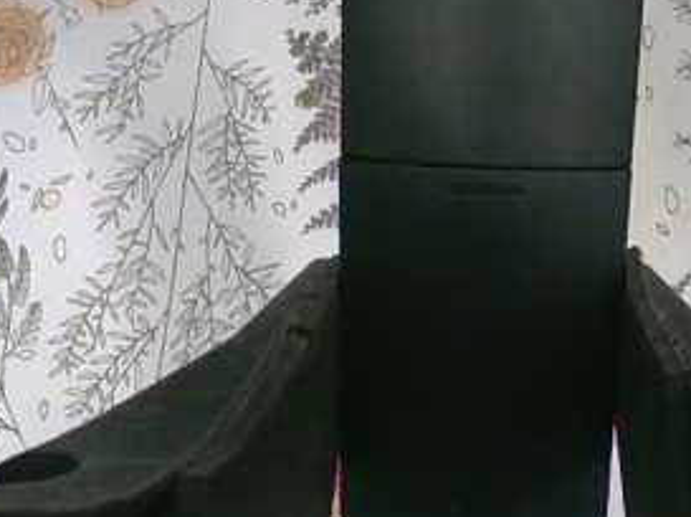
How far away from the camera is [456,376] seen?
13.3cm

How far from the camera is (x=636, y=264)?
0.138 m

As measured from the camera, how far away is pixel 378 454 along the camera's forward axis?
13.8cm

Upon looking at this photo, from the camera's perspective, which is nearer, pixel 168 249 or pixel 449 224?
pixel 449 224

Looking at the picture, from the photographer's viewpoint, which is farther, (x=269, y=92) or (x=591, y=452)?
(x=269, y=92)

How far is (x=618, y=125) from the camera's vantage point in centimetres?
12.1

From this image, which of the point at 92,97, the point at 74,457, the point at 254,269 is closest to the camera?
the point at 74,457

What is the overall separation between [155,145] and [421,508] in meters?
0.203

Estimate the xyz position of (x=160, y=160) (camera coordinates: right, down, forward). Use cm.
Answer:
(-5.6, -3.1, 31.6)

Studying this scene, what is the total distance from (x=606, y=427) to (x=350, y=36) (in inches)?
2.46

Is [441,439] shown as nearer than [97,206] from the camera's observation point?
Yes

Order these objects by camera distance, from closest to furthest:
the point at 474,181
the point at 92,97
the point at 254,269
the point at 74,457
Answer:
the point at 74,457
the point at 474,181
the point at 254,269
the point at 92,97

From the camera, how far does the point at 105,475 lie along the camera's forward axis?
0.078 metres

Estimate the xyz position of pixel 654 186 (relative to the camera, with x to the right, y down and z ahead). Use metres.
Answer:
(0.090, -0.021, 0.282)

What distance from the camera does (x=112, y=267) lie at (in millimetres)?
312

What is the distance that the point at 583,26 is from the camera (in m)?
0.117

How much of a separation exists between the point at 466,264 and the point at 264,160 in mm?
187

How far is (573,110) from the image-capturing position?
0.121 meters

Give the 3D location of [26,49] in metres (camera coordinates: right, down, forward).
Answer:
(-0.102, -0.068, 0.334)

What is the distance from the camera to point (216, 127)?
1.031ft

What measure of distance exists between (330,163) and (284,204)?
18 millimetres
